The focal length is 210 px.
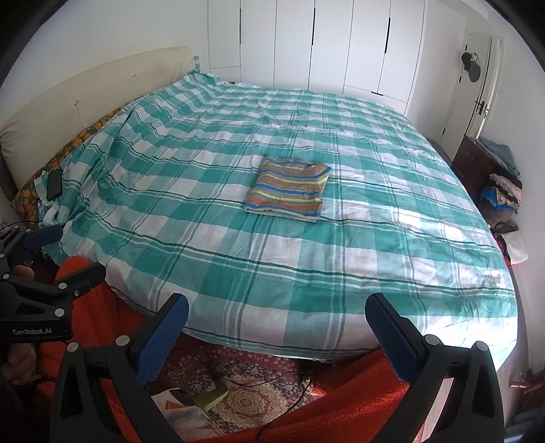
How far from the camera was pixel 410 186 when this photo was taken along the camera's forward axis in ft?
2.031

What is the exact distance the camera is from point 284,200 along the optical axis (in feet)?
1.823

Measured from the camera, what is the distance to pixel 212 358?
681 millimetres

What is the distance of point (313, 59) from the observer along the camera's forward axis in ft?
5.437

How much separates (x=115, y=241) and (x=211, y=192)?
310 mm

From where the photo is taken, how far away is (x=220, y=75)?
1.927 metres

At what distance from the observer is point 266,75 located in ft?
6.210

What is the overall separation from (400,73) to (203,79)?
2057 millimetres

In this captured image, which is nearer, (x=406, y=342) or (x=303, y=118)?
(x=406, y=342)

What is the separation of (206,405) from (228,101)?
5.086ft

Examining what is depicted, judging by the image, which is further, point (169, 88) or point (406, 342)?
point (169, 88)

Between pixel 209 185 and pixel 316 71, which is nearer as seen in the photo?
pixel 209 185

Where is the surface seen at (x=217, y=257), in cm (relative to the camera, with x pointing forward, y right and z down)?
(43.2, -12.4, 5.0)

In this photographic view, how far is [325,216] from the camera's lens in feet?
1.717

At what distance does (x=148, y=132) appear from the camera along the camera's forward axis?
0.757 m

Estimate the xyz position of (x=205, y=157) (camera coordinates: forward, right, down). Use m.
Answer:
(0.707, -0.257, -0.278)

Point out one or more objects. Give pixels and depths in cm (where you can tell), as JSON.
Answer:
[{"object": "teal-and-white checked sheet", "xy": [307, 273], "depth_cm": 41.0}, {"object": "black phone", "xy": [55, 184]}, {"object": "cream headboard", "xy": [85, 95]}, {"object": "patterned rug", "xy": [245, 399], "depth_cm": 58.6}, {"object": "dark wooden cabinet", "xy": [473, 167]}]

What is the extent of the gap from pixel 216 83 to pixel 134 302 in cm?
179.6
